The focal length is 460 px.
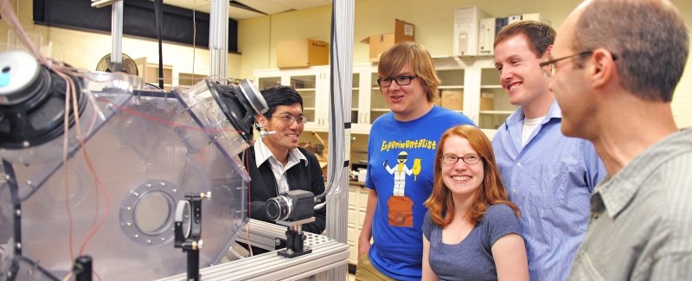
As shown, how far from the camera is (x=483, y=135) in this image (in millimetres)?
1438

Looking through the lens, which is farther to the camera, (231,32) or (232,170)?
(231,32)

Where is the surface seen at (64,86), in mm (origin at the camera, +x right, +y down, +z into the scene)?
(-457, -87, 739)

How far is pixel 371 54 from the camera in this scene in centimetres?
440

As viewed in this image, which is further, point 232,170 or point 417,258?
point 417,258

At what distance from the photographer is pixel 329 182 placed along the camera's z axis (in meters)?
1.26

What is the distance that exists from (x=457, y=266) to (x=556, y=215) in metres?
0.31

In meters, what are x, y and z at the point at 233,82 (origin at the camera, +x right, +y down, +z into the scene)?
(-0.27, -0.14, 1.08)

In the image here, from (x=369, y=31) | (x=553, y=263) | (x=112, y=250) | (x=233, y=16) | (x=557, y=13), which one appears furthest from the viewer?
(x=233, y=16)

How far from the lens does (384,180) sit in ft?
5.42

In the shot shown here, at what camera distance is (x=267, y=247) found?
129cm

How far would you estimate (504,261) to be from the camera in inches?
48.8

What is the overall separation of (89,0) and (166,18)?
31.2 inches

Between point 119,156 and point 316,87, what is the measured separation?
393 cm

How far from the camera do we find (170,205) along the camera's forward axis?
0.98 meters

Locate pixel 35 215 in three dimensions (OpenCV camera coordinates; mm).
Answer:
(-556, 135, 814)

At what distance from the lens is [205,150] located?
3.36ft

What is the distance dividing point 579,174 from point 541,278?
12.3 inches

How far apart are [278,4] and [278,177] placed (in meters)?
3.79

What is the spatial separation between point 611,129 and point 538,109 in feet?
2.21

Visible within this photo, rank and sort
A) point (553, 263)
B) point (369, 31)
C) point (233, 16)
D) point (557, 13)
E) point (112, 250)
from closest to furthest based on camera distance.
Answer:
point (112, 250) < point (553, 263) < point (557, 13) < point (369, 31) < point (233, 16)

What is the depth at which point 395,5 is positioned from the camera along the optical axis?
15.6 ft
